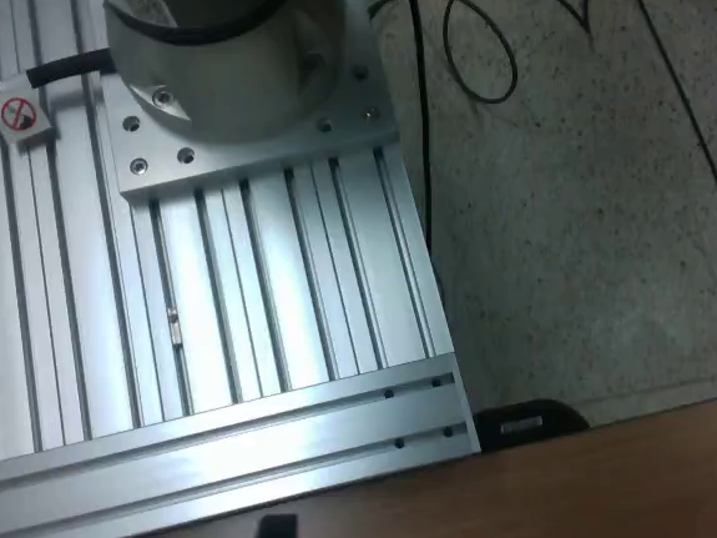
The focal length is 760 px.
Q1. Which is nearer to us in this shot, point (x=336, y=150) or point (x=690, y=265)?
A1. point (x=336, y=150)

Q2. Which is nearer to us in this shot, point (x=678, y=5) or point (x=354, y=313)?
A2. point (x=354, y=313)

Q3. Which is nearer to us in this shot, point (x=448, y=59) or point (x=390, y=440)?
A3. point (x=390, y=440)

